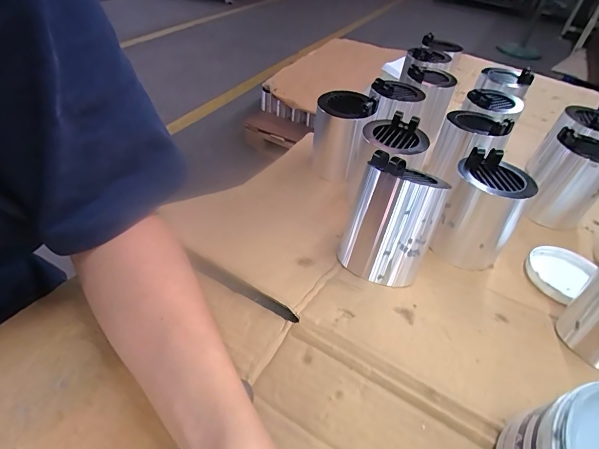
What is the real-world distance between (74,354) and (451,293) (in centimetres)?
35.7

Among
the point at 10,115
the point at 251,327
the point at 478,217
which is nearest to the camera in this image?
the point at 10,115

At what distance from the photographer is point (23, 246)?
10.60 inches

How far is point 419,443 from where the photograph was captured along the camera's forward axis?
0.239m

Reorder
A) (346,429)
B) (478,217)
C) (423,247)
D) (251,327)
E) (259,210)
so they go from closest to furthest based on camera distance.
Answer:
(346,429)
(251,327)
(423,247)
(478,217)
(259,210)

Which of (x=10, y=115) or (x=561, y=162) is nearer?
(x=10, y=115)

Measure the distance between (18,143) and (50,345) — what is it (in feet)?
0.533

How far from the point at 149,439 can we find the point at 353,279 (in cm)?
21.6

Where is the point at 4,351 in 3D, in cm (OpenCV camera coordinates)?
(-22.9, 9.8, 27.4)

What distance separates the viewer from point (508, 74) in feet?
2.184

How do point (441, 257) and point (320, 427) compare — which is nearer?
point (320, 427)

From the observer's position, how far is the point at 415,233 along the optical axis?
1.124ft

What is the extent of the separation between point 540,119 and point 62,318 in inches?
37.19

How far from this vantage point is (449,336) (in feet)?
1.026

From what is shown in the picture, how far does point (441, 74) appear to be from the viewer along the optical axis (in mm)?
644

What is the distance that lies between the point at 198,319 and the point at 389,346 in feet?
0.499

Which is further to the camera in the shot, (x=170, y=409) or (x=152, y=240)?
(x=152, y=240)

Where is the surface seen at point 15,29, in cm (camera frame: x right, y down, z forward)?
(-14.2, -9.8, 17.7)

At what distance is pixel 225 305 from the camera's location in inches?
12.03

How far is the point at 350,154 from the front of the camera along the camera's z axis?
545mm

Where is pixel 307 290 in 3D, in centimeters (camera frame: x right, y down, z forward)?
(0.7, 6.0, 32.2)

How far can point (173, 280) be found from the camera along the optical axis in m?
0.248

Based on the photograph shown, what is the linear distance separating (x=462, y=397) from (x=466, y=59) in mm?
943
